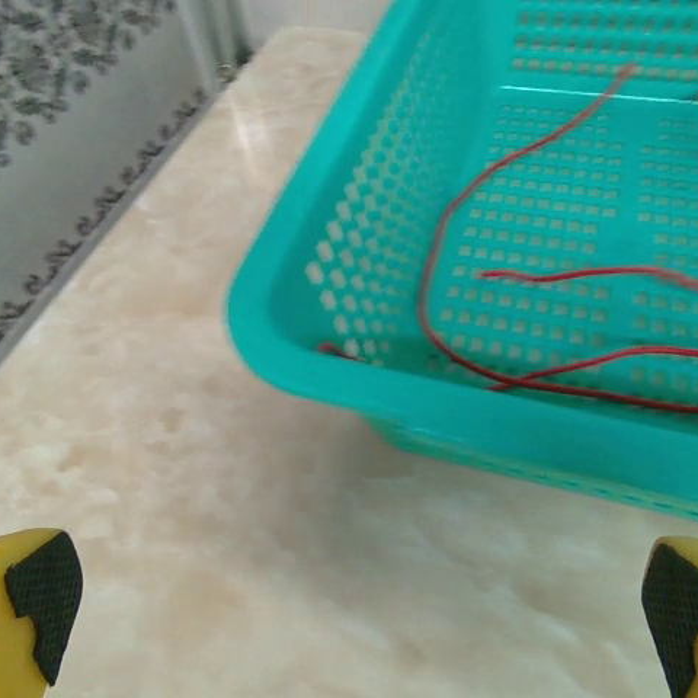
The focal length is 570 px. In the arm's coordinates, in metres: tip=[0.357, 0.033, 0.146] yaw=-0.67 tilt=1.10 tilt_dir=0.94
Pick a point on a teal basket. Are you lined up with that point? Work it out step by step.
Teal basket: pixel (460, 80)
Going straight down, the gripper lands at: (381, 679)
Offset right in the picture ≈ 0.053 m
Offset up in the picture ≈ 0.299 m
Picture right, in the arm's axes = (cos(yaw), sin(yaw)) = (cos(-0.67), sin(-0.67)) = (0.784, -0.621)
Picture up, in the arm's axes = (-sin(yaw), cos(yaw)) = (0.621, 0.784)
Move = offset right * picture right + offset up * picture up = 0.053 * (0.784, -0.621) + 0.299 * (0.621, 0.784) = (0.227, 0.202) m
New position = tip + move = (0.357, 0.033) + (0.227, 0.202) = (0.584, 0.235) m
Distance to move = sqrt(0.227^2 + 0.202^2) = 0.304 m
Lined up (within 0.02 m)? 0.304 >= 0.02, so no
